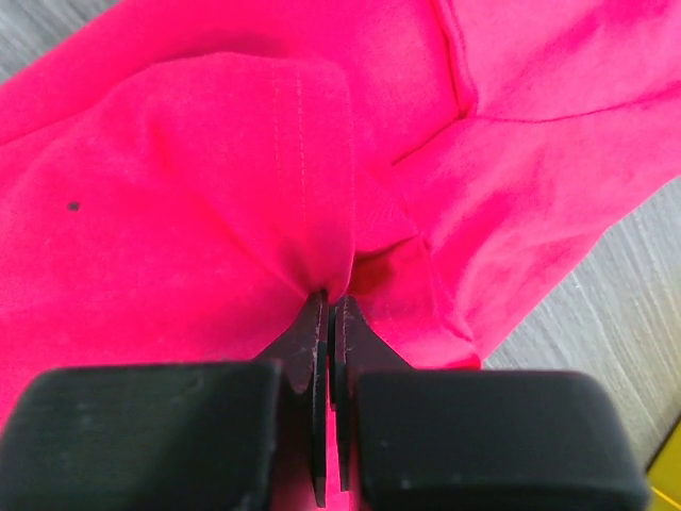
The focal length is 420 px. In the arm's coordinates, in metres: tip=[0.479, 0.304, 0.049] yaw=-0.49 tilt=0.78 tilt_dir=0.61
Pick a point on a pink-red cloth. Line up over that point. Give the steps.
Pink-red cloth: at (216, 160)
Spot straight below the gripper: (323, 297)
Error right in the picture: about -0.038 m
Error up in the picture: about 0.050 m
Picture right, in the arm's axes = (cos(yaw), sin(yaw)) = (cos(-0.49), sin(-0.49)) = (0.882, -0.471)
Picture up, in the arm's axes = (-sin(yaw), cos(yaw)) = (0.471, 0.882)
Move = error right * picture right + error up * picture up = -0.038 * (0.882, -0.471) + 0.050 * (0.471, 0.882) = (-0.010, 0.062) m
Target = tip + move = (0.479, 0.304) + (-0.010, 0.062) = (0.469, 0.366) m
Distance to move = sqrt((-0.010)^2 + 0.062^2) = 0.063 m
Lined up before moving (within 0.02 m)? 0.063 >= 0.02, so no
